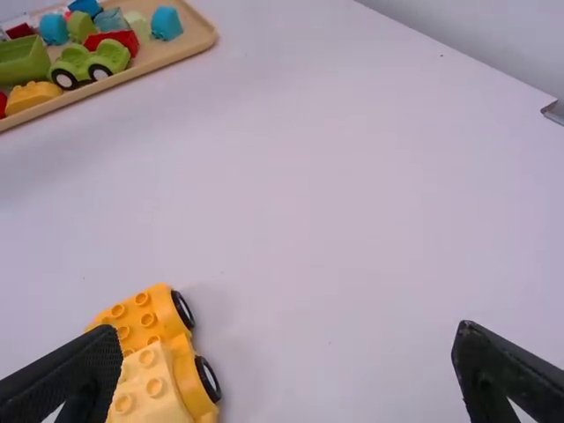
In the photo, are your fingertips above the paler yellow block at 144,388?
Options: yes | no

yes

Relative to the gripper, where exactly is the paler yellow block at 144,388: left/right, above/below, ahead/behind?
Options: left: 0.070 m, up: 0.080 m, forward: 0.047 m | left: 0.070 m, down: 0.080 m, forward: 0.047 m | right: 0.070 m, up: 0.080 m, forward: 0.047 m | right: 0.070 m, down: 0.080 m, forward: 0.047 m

left: 0.070 m, down: 0.080 m, forward: 0.047 m

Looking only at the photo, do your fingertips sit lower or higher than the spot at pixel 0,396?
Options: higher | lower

higher

